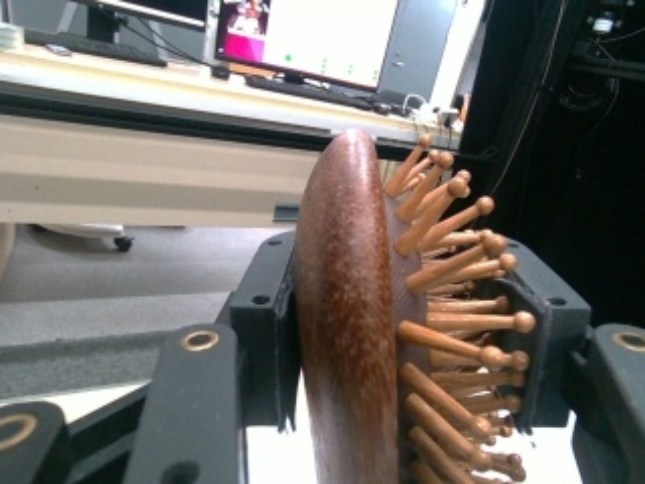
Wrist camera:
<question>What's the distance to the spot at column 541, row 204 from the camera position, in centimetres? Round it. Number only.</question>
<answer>132</answer>
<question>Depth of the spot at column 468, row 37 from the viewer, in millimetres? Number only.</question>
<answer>4331</answer>
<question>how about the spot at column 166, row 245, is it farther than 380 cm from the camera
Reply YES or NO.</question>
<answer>NO.</answer>
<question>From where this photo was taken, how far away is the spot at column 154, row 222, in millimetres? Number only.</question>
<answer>1296</answer>
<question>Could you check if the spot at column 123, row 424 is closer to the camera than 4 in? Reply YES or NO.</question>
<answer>YES.</answer>
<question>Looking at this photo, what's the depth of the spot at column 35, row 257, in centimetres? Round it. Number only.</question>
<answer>155</answer>
